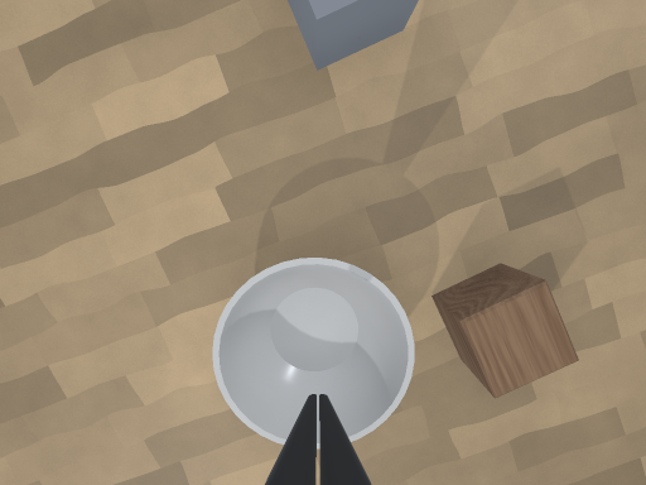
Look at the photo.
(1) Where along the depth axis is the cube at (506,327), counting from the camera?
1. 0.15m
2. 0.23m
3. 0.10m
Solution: 1. 0.15m
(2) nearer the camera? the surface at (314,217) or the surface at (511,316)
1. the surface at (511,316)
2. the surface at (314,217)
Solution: 1. the surface at (511,316)
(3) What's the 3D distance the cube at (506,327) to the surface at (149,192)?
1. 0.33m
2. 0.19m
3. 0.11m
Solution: 2. 0.19m
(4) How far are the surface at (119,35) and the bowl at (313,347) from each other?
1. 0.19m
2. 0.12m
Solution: 1. 0.19m
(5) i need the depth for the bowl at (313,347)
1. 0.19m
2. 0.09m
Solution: 1. 0.19m
